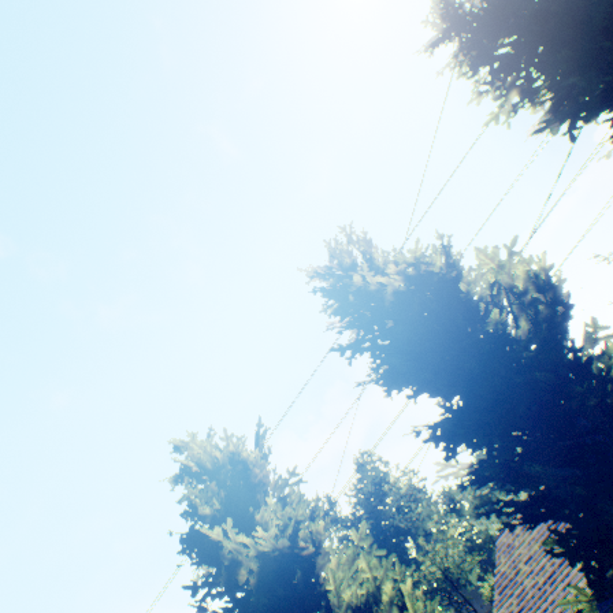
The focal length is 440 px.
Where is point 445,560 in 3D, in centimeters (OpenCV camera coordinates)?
(1975, 3713, 6697)

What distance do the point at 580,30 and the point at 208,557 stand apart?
11472 mm

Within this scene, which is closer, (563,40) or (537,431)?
(537,431)

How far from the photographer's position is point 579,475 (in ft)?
18.9

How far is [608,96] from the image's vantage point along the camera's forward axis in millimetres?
7664

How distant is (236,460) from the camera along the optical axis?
889 centimetres

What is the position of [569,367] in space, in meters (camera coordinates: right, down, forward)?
(3.52, 0.83, 6.43)

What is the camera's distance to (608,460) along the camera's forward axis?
6405 millimetres

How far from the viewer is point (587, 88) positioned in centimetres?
772

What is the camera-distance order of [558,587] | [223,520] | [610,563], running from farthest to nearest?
[558,587] → [223,520] → [610,563]

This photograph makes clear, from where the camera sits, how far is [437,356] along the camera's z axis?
7.22m

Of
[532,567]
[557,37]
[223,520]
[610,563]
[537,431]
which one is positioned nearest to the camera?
[610,563]

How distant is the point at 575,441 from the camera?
5.99 meters

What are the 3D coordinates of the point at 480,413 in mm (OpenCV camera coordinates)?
(2263, 1429, 6135)

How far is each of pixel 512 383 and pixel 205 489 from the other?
598 cm

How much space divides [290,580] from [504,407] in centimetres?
491

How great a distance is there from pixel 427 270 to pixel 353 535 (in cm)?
503

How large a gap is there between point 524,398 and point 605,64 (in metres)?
6.47

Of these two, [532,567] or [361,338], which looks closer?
[361,338]

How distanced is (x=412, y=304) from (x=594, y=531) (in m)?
3.95

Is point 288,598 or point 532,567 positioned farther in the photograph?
point 532,567

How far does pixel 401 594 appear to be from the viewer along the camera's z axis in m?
7.52

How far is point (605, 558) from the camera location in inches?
226
